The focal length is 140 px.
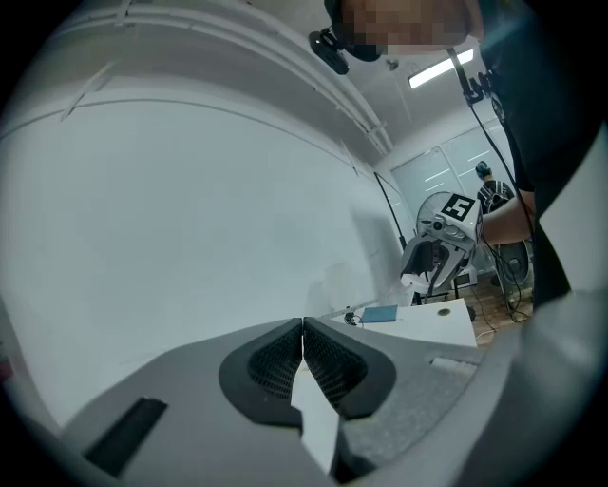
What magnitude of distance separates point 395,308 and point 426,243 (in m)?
0.639

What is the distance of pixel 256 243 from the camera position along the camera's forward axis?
0.534 meters

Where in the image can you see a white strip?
(316, 419)

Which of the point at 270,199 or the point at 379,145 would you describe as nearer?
the point at 270,199

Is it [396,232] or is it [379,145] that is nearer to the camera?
[396,232]

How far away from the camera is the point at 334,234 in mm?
870

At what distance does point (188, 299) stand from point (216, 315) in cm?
9.9

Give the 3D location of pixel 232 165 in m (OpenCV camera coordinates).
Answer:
(-0.315, -0.341, 0.534)

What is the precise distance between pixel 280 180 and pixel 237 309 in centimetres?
61.7

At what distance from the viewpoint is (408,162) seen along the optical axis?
2.271 m

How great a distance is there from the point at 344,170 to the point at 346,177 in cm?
7.8

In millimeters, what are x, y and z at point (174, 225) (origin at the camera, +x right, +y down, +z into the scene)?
(-415, -61, 361)

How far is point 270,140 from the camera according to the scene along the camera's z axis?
0.715 meters

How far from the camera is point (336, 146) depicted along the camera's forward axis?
4.242 ft

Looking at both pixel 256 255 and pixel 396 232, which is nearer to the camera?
pixel 256 255

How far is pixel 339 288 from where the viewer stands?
59.5 centimetres

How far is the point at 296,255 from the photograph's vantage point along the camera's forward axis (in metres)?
0.646

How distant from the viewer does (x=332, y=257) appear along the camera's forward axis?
0.800m
